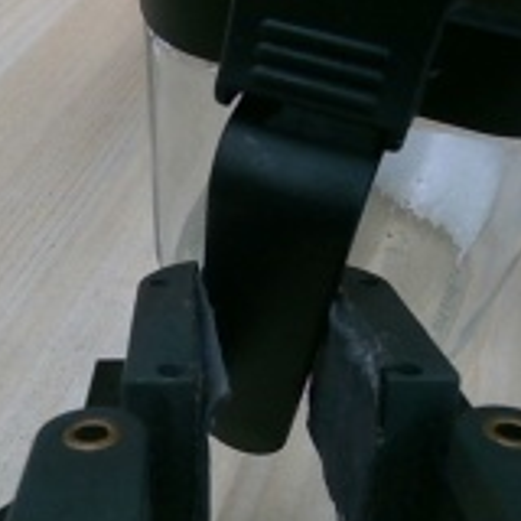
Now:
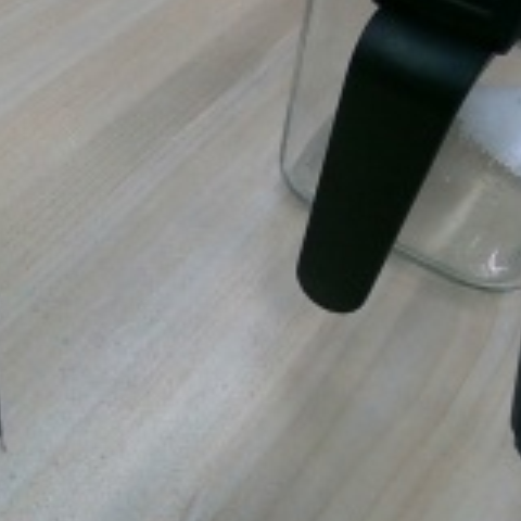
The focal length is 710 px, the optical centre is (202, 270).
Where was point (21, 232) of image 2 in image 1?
out of view
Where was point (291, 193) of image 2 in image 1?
hidden
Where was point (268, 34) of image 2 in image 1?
[126, 94]
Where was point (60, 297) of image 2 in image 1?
out of view
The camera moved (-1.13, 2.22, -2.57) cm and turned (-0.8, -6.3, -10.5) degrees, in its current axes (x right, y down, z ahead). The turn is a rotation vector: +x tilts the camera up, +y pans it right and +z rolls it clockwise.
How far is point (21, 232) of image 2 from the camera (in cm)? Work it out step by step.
Same point in image 1: out of view, so can't triangulate
Depth by eye ≈ 17.7 cm
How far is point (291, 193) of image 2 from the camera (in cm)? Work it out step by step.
Same point in image 1: hidden, so can't triangulate
Depth by eye ≈ 18.9 cm
